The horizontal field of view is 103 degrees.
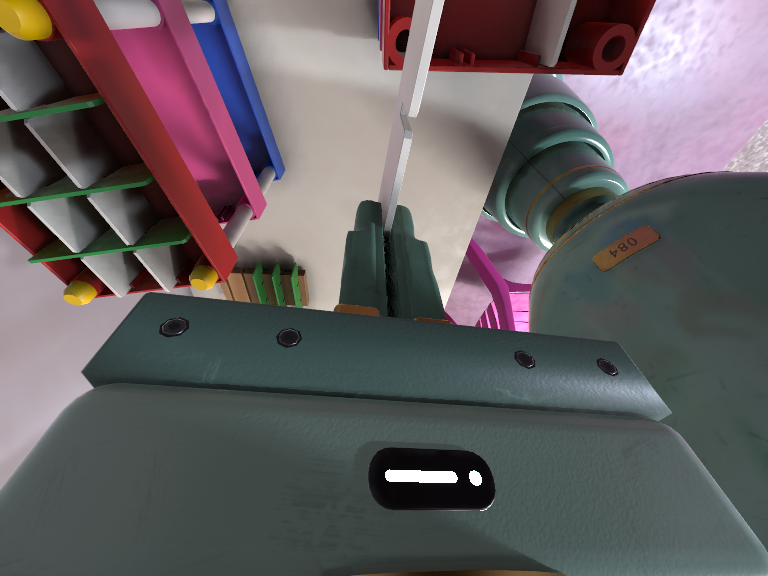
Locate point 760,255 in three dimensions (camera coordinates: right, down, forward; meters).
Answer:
(0.315, -0.027, 0.255)

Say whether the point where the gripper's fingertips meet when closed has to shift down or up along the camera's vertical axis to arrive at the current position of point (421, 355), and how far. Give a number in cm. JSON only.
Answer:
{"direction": "down", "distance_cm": 4.6}

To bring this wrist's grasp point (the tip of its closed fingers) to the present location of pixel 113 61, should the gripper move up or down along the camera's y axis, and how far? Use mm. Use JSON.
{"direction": "up", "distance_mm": 115}

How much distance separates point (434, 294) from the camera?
9.8 cm

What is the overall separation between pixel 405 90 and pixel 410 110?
2.1 centimetres

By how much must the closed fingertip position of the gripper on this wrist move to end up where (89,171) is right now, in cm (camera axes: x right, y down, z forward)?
(-21.6, -5.3, 7.6)

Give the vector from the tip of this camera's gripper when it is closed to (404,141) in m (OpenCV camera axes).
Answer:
(0.008, -0.017, -0.047)

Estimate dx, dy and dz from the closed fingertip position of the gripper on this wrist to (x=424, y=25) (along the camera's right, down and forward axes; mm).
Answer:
(13, -43, -61)

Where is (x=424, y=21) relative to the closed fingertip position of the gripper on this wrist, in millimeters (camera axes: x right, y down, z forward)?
(13, -45, -61)

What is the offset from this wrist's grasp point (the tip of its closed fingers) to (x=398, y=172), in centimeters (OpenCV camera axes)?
(0.6, -0.9, -4.0)

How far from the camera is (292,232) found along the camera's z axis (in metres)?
0.58

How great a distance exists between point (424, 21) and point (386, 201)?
57 millimetres

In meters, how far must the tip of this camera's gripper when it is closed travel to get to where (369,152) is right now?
0.39

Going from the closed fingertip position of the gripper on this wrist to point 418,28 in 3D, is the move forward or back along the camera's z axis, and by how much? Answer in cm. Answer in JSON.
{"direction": "back", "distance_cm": 5.1}

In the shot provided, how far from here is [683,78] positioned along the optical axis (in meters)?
1.08

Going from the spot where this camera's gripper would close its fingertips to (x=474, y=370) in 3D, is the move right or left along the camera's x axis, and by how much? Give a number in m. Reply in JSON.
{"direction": "right", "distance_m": 0.020}

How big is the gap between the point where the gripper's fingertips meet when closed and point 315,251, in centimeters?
48.6

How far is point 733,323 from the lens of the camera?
0.25 m

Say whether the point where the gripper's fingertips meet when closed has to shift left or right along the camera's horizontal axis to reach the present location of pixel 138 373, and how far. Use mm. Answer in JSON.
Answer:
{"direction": "left", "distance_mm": 38}
